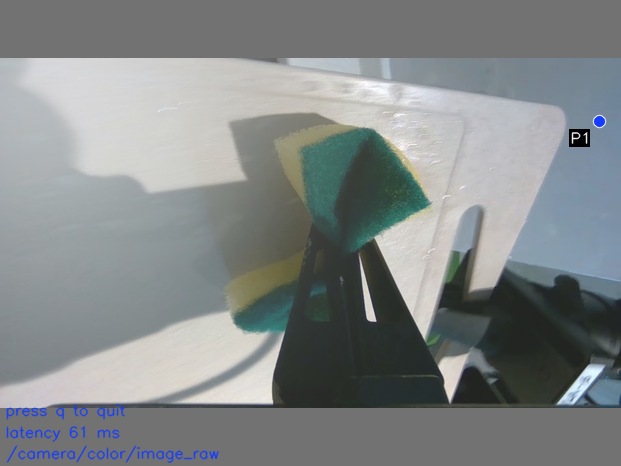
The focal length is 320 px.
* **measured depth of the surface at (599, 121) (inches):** 15.0
